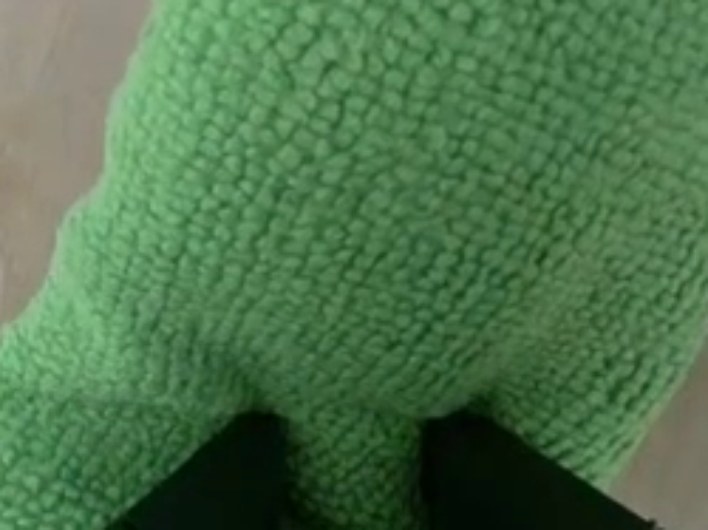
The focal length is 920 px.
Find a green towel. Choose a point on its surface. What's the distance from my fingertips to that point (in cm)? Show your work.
Where the fingertips would meet: at (356, 456), depth ≈ 11.0 cm
Green towel: at (412, 219), depth ≈ 9.4 cm
Forward = object depth - fingertip depth = 9.4 - 11.0 = -1.6 cm
Right of the fingertips ≈ 0.4 cm
Down from the fingertips ≈ -2.7 cm
Straight-line distance = sqrt(forward^2 + right^2 + down^2) = sqrt((-1.6)^2 + 0.4^2 + (-2.7)^2) = 3.2 cm
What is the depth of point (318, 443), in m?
0.101
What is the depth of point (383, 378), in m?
0.097
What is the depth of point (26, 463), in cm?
10.6
